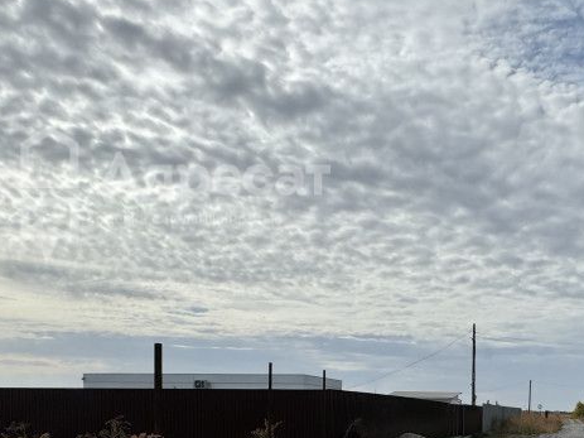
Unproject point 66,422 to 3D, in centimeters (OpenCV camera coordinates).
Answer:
(-637, 600, 2396)

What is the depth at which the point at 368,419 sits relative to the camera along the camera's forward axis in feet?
80.6

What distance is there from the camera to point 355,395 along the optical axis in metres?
23.6

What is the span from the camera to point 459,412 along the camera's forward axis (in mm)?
39164

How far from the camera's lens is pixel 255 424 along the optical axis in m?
22.0

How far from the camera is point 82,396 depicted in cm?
2410

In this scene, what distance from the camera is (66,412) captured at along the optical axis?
24.0m

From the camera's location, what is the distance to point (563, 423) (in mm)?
65240

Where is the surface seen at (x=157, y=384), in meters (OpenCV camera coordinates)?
(-2.87, 3.70, 17.80)

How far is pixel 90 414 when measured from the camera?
23.9m

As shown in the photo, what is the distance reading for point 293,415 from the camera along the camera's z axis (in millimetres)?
21857
